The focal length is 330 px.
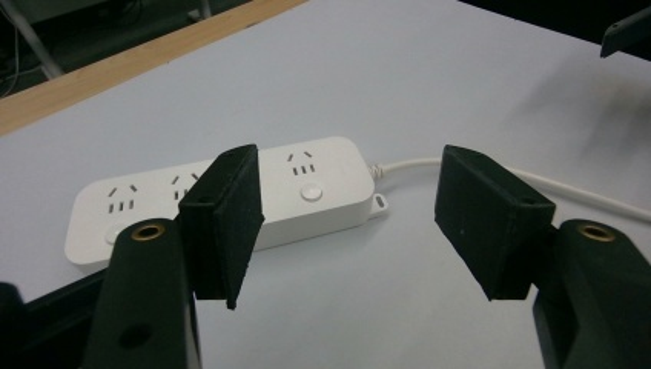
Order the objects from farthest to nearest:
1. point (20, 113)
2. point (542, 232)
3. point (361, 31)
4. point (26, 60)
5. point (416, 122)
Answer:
point (26, 60)
point (361, 31)
point (20, 113)
point (416, 122)
point (542, 232)

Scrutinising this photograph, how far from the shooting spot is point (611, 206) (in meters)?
0.260

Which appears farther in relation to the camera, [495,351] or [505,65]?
[505,65]

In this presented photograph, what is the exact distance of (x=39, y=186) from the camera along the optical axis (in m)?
0.274

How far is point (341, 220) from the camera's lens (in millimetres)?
240

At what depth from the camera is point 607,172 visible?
29.0 cm

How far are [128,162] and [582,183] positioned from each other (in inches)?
15.49

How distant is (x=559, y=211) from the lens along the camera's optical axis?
264 millimetres

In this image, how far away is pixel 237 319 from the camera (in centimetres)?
21.0

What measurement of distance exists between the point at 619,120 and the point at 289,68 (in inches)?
13.77

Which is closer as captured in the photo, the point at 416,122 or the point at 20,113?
the point at 416,122

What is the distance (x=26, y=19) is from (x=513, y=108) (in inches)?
66.82

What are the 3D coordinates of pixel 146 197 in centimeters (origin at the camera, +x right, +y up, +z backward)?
(-12.3, -0.9, -22.8)

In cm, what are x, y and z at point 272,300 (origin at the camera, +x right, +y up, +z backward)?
(-3.5, -7.5, -21.7)

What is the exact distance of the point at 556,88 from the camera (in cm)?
36.8

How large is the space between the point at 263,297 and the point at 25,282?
16.2 centimetres

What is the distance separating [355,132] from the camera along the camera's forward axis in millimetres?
319

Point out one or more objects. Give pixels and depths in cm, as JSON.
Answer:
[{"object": "power strip", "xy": [280, 200], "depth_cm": 23.0}]
